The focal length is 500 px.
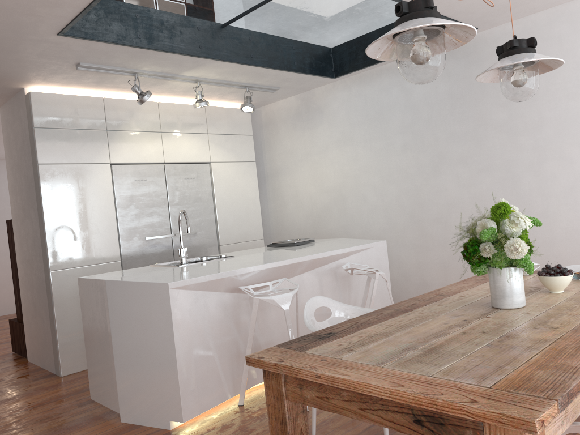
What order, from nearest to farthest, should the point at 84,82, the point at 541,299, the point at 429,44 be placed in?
1. the point at 429,44
2. the point at 541,299
3. the point at 84,82

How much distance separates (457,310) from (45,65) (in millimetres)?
3474

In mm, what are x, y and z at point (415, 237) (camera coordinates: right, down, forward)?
(1178, 189, 4715)

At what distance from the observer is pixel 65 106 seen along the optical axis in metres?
4.44

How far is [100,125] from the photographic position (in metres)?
4.65

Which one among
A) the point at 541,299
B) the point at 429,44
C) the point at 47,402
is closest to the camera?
the point at 429,44

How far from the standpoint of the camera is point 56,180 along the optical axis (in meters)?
4.35

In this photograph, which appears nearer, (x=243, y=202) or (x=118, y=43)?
(x=118, y=43)

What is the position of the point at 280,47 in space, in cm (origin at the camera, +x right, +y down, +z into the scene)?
(-9, -155, 459)

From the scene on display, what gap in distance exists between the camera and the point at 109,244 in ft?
15.2

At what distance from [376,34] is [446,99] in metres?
0.93

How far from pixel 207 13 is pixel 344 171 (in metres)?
2.13

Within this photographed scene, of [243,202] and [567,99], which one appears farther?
[243,202]

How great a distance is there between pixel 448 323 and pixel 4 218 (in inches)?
323

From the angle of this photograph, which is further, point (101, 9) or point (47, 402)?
point (47, 402)

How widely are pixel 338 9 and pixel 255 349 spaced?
2.76m

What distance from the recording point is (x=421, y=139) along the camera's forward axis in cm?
458

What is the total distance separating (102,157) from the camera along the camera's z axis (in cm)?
464

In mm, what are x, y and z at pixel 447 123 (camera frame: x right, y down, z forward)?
(1377, -818, 4385)

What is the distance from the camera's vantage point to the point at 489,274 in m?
2.07

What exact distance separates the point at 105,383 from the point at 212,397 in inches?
29.5

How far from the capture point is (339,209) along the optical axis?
536cm

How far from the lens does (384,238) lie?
497cm
